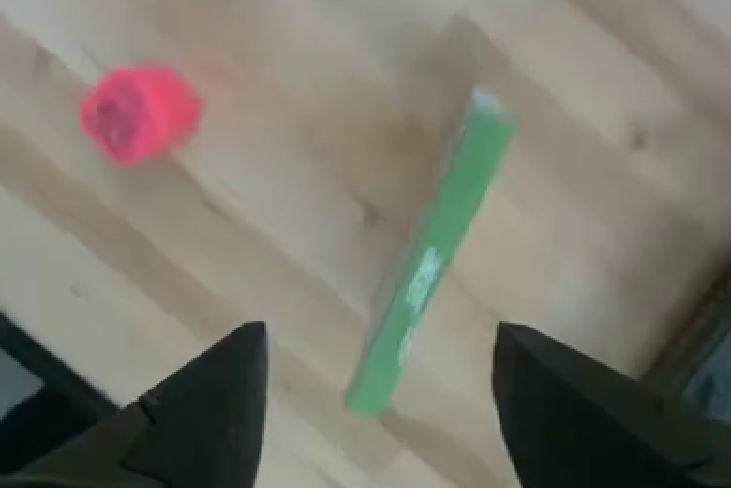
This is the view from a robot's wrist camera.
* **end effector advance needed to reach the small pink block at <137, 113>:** 15.9 cm
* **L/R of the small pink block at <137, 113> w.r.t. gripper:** Left
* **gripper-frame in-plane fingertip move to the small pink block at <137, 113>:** Left 9.1 cm, up 2.1 cm
